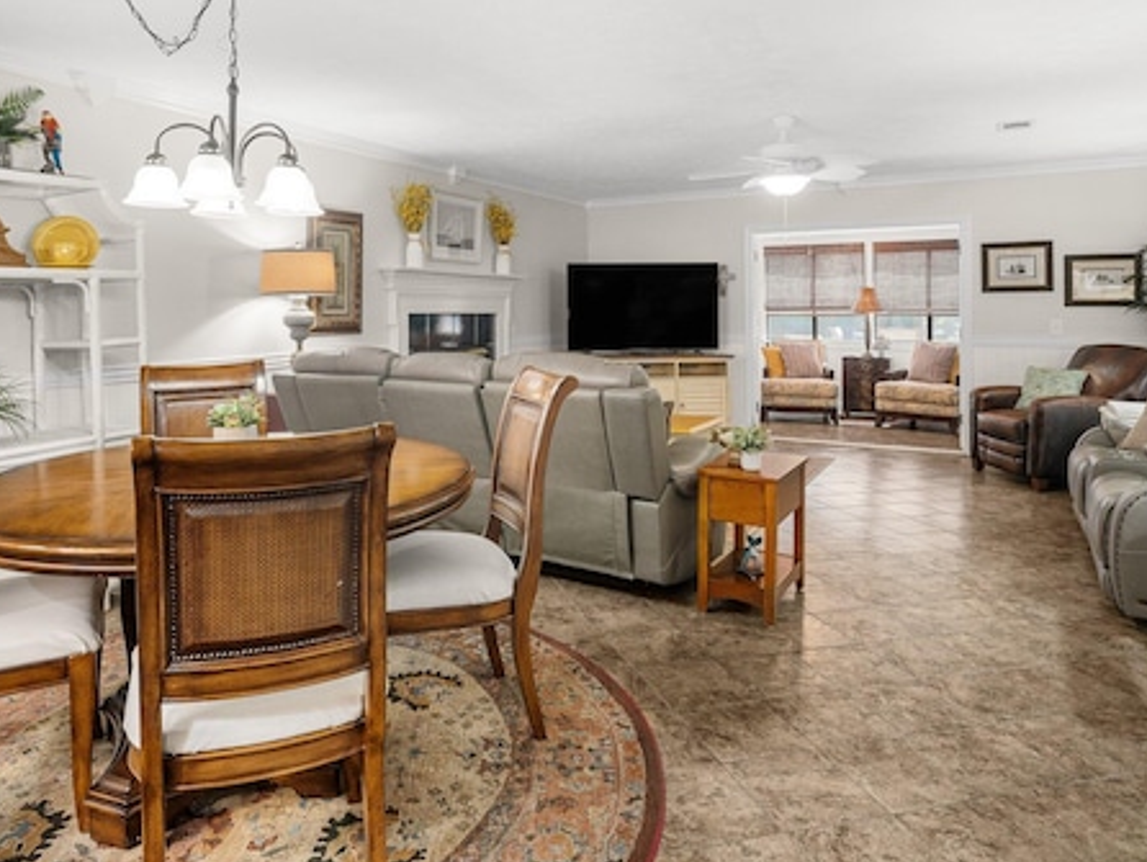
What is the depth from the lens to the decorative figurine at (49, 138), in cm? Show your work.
Edge pixels: (49, 110), (53, 174)
Physical span across the line of sight ≈ 26.6 cm
Span in pixels = √((53 − 49)² + (174 − 110)²) = 64 px
Focal length ≈ 840 px
Distance = focal length × physical span / span in pixels = 840 × 26.6 / 64 = 349.1 cm
